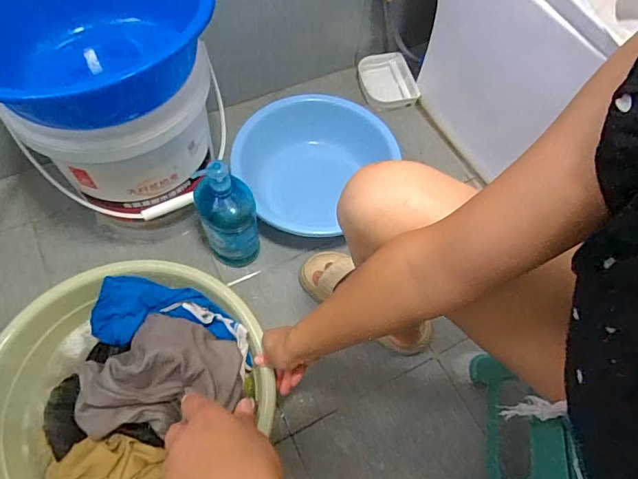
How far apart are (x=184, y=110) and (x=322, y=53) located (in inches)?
22.39

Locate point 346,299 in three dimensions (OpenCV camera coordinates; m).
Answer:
(0.027, 0.060, 0.456)

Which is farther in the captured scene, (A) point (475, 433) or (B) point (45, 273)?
(B) point (45, 273)

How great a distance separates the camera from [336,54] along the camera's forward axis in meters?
1.130

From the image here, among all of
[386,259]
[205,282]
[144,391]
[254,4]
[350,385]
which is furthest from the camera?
[254,4]

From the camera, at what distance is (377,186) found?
17.04 inches

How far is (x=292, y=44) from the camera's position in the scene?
104.2cm

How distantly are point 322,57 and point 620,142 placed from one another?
0.978 metres

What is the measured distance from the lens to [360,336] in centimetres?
48.2

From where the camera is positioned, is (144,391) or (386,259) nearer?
(386,259)

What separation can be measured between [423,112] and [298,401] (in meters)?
0.715

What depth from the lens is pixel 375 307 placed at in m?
0.428

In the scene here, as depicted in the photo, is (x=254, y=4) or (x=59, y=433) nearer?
(x=59, y=433)

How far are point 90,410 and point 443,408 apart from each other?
55.1 centimetres

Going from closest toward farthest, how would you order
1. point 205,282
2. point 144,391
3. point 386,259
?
point 386,259 → point 144,391 → point 205,282

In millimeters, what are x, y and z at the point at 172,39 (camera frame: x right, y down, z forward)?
(-225, -306, 692)

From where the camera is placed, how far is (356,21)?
1061mm

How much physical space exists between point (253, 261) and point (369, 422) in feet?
1.180

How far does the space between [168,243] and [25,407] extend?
13.82 inches

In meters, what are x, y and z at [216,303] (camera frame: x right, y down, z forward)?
(-0.157, 0.098, 0.693)

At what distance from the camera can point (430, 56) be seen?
3.336ft

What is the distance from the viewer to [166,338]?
616mm

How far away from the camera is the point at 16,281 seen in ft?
2.675
